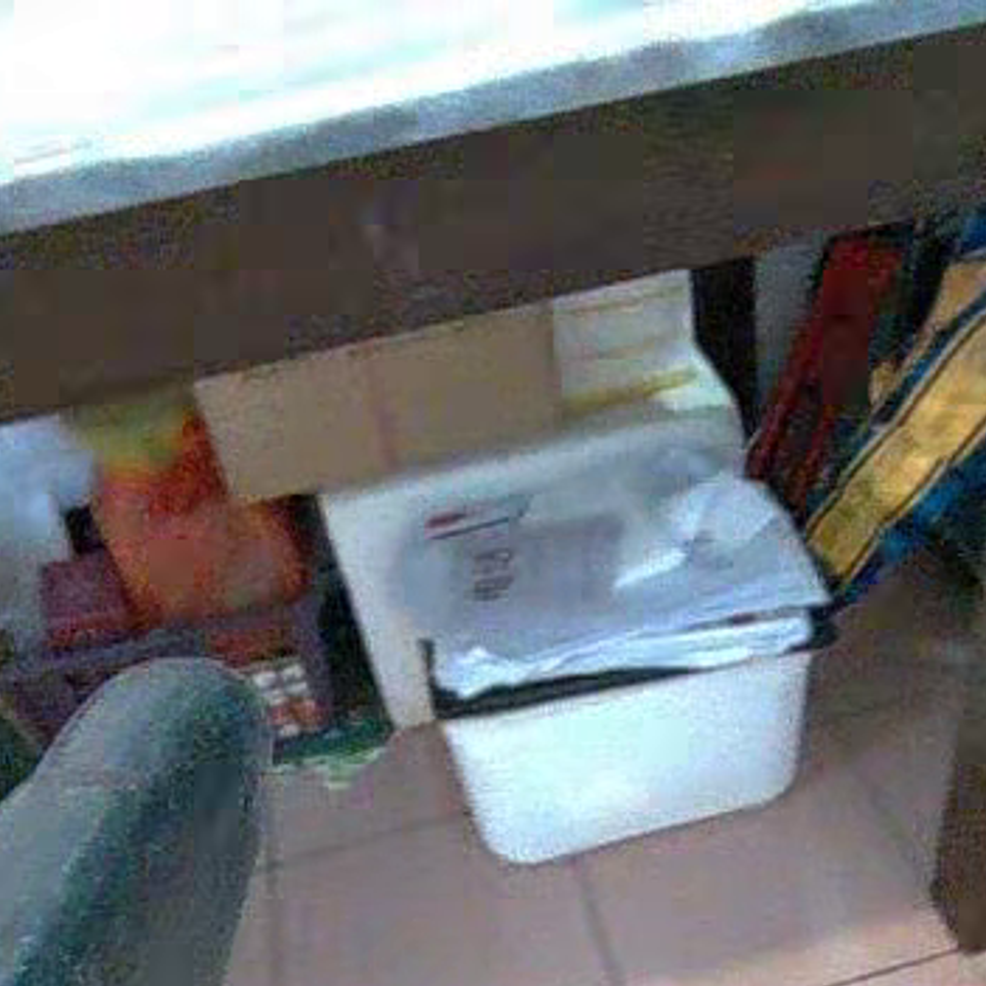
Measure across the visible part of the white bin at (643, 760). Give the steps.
Physical size ~ 28.3 cm
Edges: (468, 793), (800, 731)
Apparent size = sqrt((800 - 468)**2 + (793 - 731)**2) = 338 px
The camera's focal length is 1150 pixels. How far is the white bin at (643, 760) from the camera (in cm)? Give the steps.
Distance from the camera = focal length * physical size / apparent size = 1150 * 28.3 / 338 = 96.3 cm
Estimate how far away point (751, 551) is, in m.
0.901
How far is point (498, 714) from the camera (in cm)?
86.9
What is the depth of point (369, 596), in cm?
105.3
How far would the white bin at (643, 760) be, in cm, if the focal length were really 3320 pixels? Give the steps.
Distance from the camera = focal length * physical size / apparent size = 3320 * 28.3 / 338 = 278.0 cm
